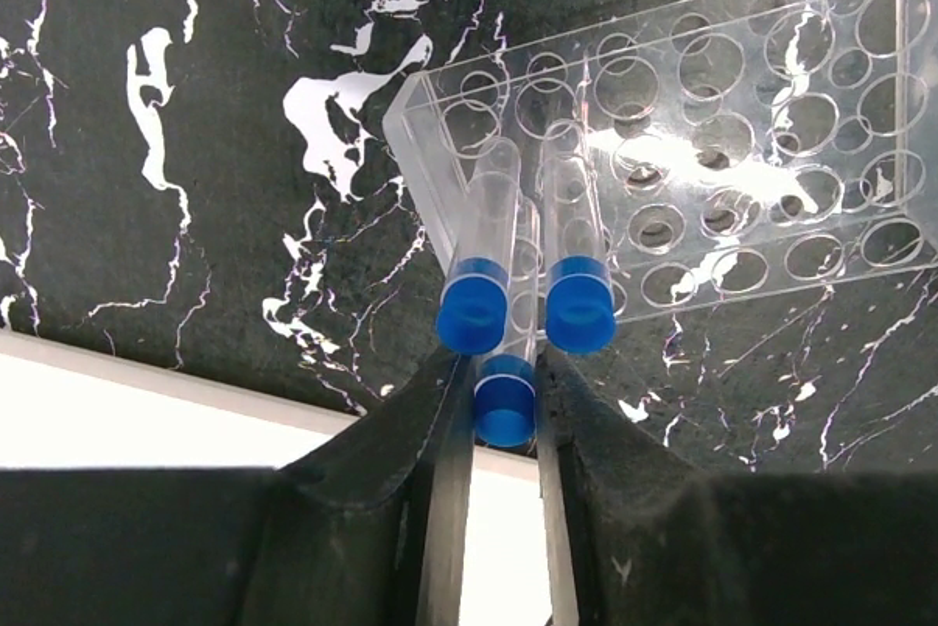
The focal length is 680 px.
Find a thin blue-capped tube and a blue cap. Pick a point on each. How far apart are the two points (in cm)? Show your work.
Thin blue-capped tube: pixel (473, 304), depth ~ 13.1 cm
Blue cap: pixel (504, 394), depth ~ 12.9 cm
Difference in the image plane ~ 1.8 cm
Depth difference = 13.1 - 12.9 = 0.2 cm
Distance = sqrt(difference in the image plane**2 + depth difference**2) = sqrt(1.8**2 + 0.2**2) = 1.8 cm
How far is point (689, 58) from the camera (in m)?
0.174
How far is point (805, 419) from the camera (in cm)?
25.0
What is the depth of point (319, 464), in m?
0.079
